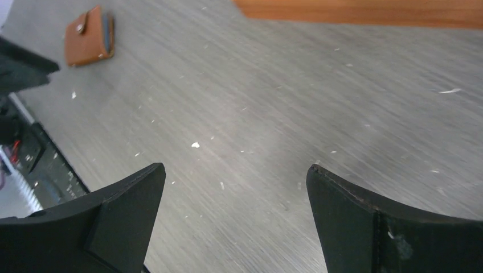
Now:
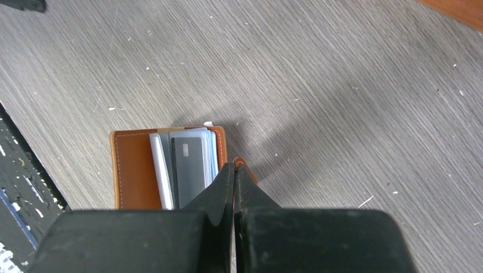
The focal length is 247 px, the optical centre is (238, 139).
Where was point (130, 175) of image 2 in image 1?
hidden
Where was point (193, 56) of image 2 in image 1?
[177, 104]
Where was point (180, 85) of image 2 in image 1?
[173, 124]
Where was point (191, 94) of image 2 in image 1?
[181, 128]
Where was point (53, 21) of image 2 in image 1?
[99, 112]
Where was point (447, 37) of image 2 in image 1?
[325, 34]
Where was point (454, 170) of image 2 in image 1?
[369, 120]
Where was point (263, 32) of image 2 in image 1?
[213, 74]
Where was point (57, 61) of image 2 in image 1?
[104, 135]
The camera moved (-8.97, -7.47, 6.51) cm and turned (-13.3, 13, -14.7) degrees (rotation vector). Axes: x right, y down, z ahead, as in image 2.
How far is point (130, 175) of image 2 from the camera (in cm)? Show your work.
Match in image 1: hidden, so can't triangulate
Depth by eye ~ 17.8 cm
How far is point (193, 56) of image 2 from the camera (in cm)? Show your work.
Match in image 1: (177, 104)
Lens distortion: small
With the camera's turn undone = (177, 104) rotated by (13.3, -13, 14.7) degrees = (127, 12)
Shift in x = 127 - 193 = -66 px
Pixels from centre = 127 - 238 = -111 px
Depth = (focal length * move right - pixels from centre * move ahead) / shift = (247 * (-8.97) - (-111) * 6.51) / (-66) = (-2215.59 - (-722.61)) / (-66) = -1492.98 / (-66) = 22.6 cm
